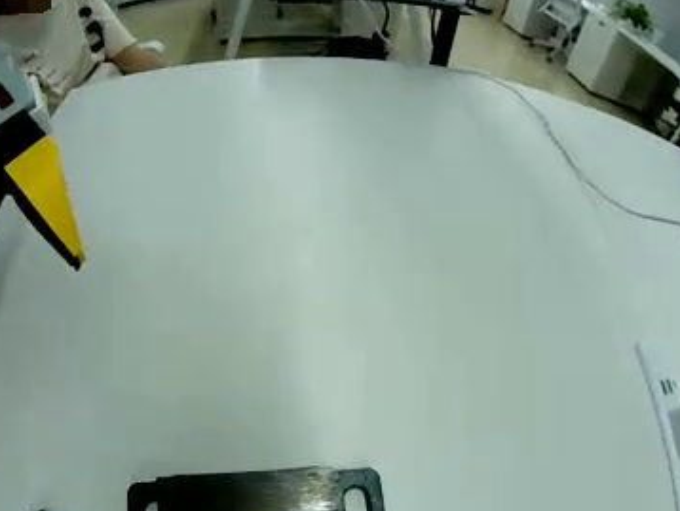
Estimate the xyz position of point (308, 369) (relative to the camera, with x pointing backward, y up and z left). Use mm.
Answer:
(-230, -67, 18)

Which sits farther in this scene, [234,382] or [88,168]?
[88,168]

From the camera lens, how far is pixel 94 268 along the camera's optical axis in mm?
259

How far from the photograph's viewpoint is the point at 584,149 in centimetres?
47.6

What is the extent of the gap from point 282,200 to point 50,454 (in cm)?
24.8

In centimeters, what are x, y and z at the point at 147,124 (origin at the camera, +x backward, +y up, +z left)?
(-38.1, 14.9, 19.6)

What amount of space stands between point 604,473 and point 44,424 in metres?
0.376

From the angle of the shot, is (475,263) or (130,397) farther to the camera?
(475,263)

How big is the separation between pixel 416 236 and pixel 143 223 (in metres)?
0.212

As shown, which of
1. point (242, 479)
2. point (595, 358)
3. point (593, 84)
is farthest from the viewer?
point (593, 84)

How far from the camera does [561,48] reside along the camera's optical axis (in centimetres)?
302.2

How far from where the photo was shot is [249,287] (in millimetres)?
262

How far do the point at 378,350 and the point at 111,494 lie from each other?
0.597 ft

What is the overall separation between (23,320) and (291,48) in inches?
104.90

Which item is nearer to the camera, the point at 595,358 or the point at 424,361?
the point at 424,361

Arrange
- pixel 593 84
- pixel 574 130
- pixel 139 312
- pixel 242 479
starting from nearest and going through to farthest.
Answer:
pixel 242 479 < pixel 139 312 < pixel 574 130 < pixel 593 84

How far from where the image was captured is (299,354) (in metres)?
0.236

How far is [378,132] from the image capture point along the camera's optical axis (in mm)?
399

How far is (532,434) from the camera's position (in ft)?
0.723

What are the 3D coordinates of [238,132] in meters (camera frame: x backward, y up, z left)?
(-0.376, 0.124, 0.095)

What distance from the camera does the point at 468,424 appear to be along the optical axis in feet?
0.722

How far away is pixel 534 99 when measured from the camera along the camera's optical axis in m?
0.539

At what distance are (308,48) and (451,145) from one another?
2462mm
